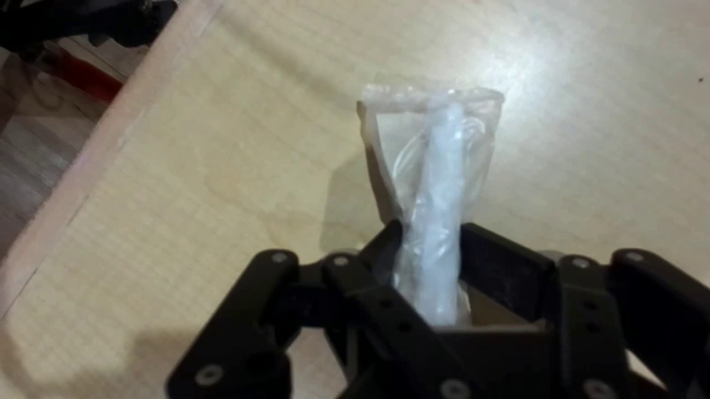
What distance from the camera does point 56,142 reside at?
1.018 meters

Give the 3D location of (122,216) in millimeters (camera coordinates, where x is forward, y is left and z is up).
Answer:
(177, 102, -7)

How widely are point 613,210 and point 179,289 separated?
0.180m

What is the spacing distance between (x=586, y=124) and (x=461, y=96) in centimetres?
5.4

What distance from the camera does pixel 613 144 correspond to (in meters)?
0.161

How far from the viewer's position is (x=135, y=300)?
0.175 metres

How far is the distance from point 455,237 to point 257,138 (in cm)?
9.2

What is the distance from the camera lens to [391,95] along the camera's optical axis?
159mm

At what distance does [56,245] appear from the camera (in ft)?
0.586

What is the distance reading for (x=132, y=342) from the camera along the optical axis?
17.4 cm

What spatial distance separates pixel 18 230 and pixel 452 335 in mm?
1264

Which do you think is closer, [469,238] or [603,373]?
[603,373]

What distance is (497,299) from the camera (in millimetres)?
143

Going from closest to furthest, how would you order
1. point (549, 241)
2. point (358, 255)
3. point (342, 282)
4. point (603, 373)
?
point (603, 373) < point (342, 282) < point (358, 255) < point (549, 241)

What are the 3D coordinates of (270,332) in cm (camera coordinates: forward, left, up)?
(10.2, 2.2, -3.3)

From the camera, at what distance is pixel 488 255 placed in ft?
0.459

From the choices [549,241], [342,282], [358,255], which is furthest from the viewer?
[549,241]

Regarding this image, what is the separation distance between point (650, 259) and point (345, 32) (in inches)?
5.41

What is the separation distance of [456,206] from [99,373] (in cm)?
16.5

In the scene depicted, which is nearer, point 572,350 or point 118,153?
point 572,350

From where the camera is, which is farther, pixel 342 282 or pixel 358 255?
pixel 358 255

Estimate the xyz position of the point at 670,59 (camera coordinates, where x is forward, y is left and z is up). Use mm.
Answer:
(160, -123, 56)

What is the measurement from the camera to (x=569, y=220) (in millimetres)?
161
